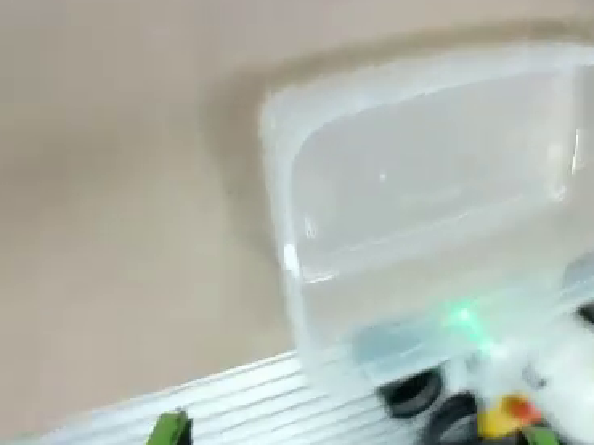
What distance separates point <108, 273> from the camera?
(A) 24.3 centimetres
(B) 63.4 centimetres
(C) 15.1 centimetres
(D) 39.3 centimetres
D

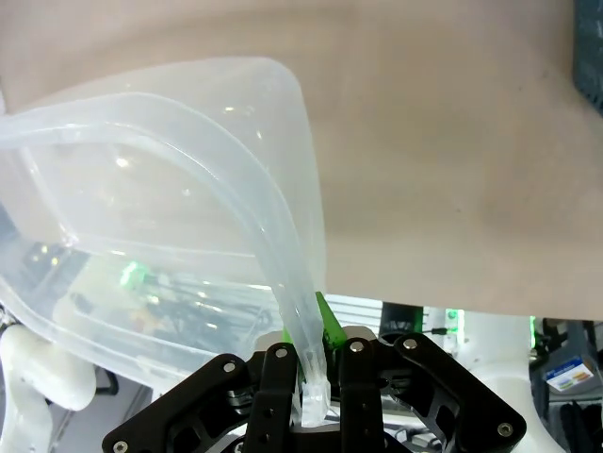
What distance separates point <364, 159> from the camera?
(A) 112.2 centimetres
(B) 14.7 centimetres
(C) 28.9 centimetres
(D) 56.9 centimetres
C

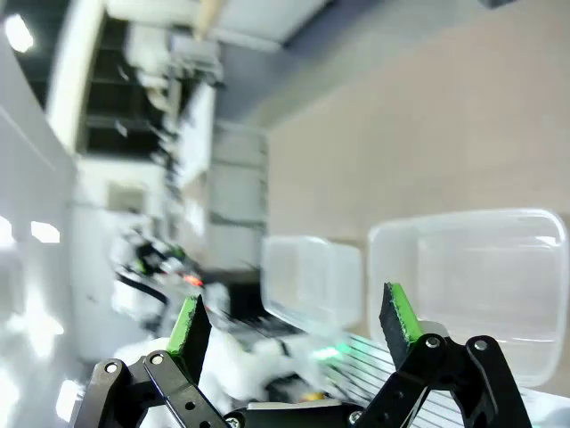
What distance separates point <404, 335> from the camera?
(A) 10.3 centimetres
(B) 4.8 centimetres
A

